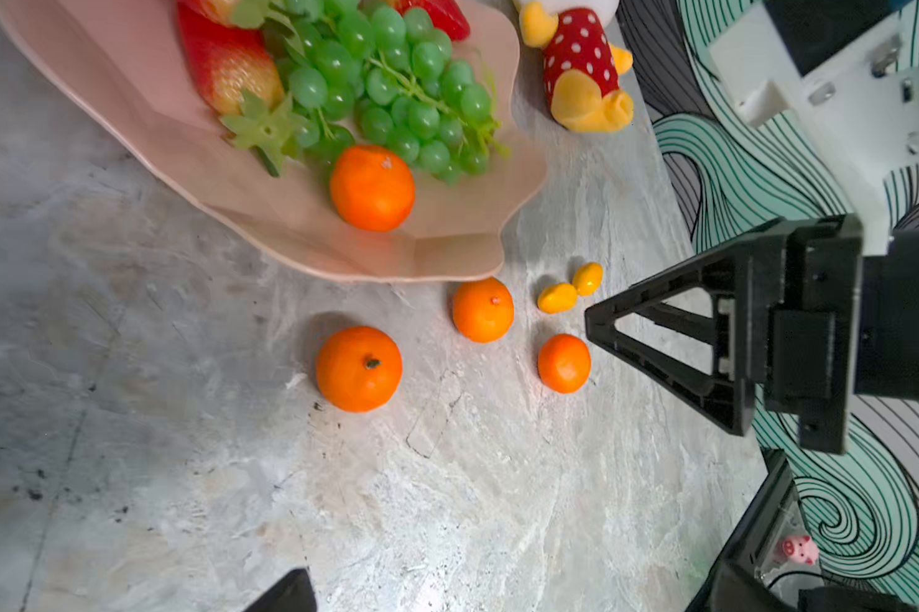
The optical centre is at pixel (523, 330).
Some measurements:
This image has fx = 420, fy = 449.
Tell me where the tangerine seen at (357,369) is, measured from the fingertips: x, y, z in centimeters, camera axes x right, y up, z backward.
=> (-7.8, 3.9, -11.3)
